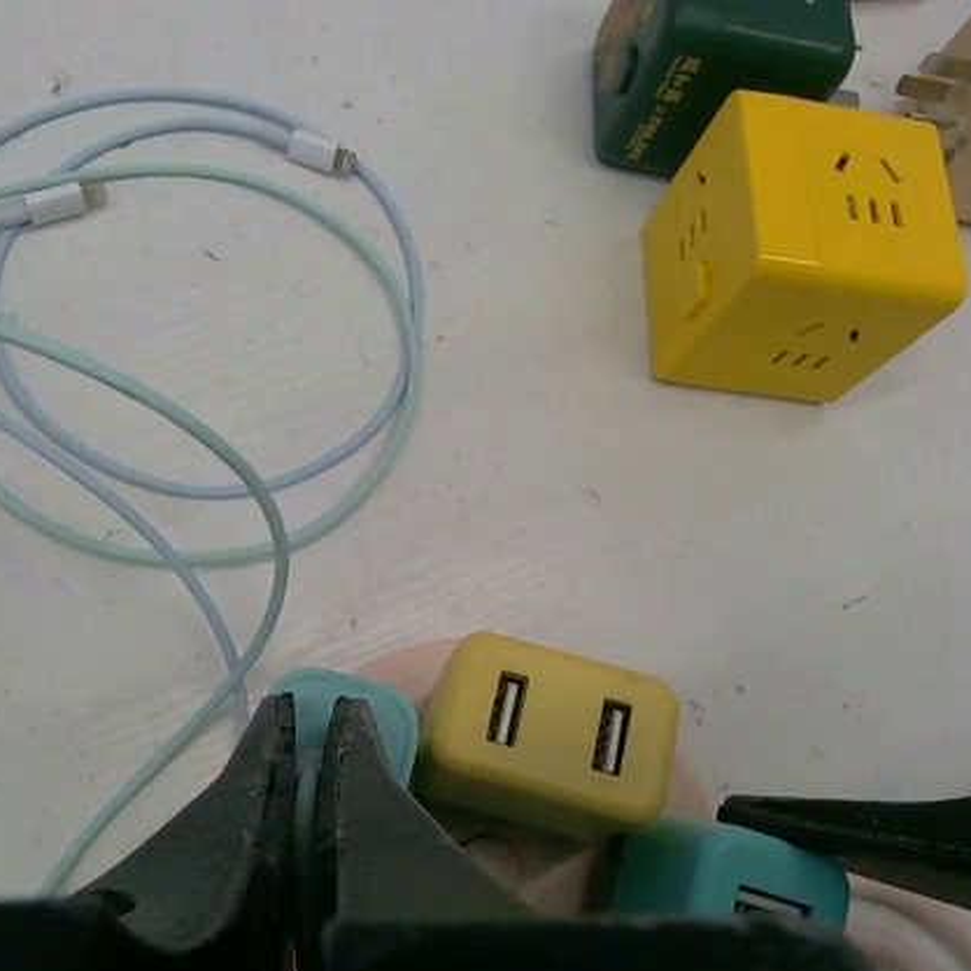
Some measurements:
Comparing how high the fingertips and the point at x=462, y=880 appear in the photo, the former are higher.
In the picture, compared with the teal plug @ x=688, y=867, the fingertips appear higher.
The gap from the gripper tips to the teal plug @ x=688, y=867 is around 63 mm.
